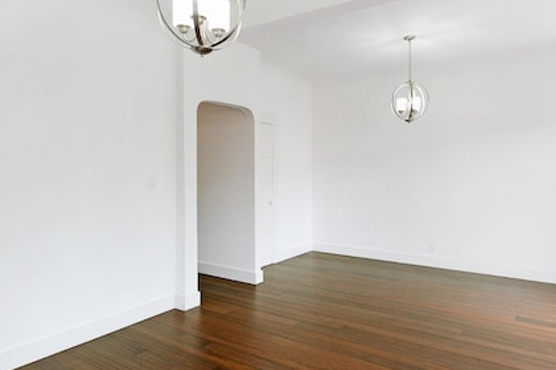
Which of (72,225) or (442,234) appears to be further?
(442,234)

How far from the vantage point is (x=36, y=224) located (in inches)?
126

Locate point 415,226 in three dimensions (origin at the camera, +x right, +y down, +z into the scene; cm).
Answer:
(198, 60, 608)

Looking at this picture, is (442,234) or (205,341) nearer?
(205,341)

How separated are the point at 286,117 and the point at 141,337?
12.6 feet

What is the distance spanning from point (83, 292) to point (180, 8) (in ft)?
8.74

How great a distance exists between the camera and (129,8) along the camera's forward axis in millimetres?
3770

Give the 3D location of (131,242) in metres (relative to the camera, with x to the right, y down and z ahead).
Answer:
(-1.34, 0.52, 3.93)

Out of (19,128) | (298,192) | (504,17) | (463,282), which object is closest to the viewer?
(19,128)

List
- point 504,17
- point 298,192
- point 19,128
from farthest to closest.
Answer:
point 298,192, point 504,17, point 19,128

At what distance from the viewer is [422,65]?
575 centimetres

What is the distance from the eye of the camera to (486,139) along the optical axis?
5484mm

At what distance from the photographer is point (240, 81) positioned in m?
4.79

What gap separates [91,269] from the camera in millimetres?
3613

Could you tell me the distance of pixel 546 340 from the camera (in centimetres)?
350

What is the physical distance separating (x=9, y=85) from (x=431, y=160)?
197 inches

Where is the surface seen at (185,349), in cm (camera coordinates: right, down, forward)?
(-72, 128, 339)

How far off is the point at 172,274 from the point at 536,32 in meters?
4.53

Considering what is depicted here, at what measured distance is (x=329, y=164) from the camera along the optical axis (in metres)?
6.86

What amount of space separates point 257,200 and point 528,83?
3.70 metres

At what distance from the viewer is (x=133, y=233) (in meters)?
3.95

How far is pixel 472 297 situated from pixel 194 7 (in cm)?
426

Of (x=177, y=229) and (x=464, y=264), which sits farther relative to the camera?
(x=464, y=264)
